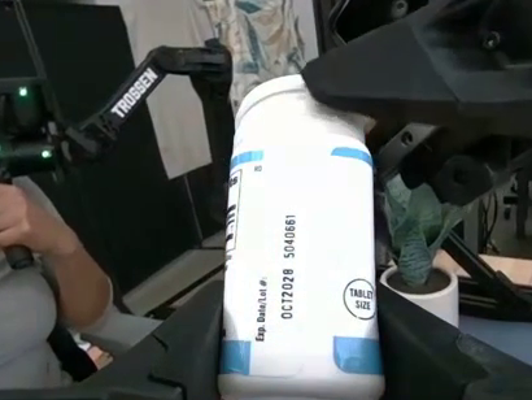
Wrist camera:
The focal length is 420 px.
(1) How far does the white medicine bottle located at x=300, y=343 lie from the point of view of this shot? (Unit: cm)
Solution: 8.6
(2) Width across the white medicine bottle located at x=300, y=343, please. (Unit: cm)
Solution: 3.4
